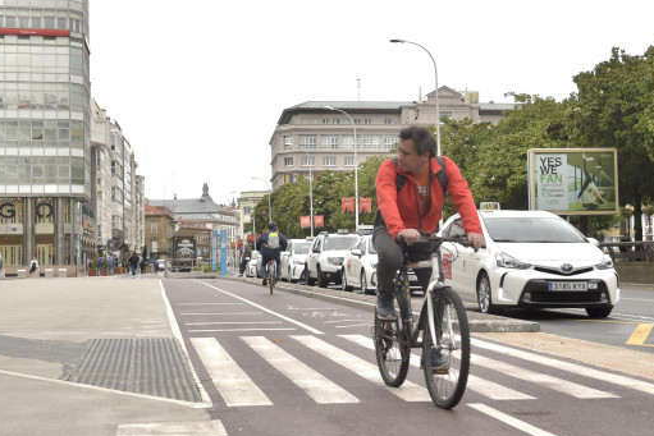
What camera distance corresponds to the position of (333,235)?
31.8m

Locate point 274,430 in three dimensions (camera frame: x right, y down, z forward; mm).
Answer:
(-309, 1250, 5950)

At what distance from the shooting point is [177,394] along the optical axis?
24.3ft

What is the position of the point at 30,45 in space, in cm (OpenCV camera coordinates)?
(-2249, -1308, 7642)

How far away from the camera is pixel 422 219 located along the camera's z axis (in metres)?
7.32

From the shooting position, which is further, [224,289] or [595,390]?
[224,289]

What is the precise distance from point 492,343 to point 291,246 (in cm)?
2719

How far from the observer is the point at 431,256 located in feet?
23.3

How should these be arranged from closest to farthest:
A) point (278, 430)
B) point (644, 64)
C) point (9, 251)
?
point (278, 430), point (644, 64), point (9, 251)

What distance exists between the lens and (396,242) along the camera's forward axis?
7.20 meters

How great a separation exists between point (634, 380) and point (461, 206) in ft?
7.00

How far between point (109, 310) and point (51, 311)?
107cm

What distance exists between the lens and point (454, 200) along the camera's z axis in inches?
270

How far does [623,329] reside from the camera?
1327 cm

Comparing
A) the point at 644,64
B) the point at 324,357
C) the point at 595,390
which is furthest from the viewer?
the point at 644,64

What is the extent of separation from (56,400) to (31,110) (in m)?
72.6

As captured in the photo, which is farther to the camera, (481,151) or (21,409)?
(481,151)

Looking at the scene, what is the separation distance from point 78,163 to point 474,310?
209 feet

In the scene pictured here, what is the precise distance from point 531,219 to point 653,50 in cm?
2652

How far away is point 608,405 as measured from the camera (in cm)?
666

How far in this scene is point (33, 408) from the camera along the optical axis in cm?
667

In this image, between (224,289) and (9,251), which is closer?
(224,289)

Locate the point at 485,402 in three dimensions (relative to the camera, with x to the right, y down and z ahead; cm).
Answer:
(108, 126, 693)
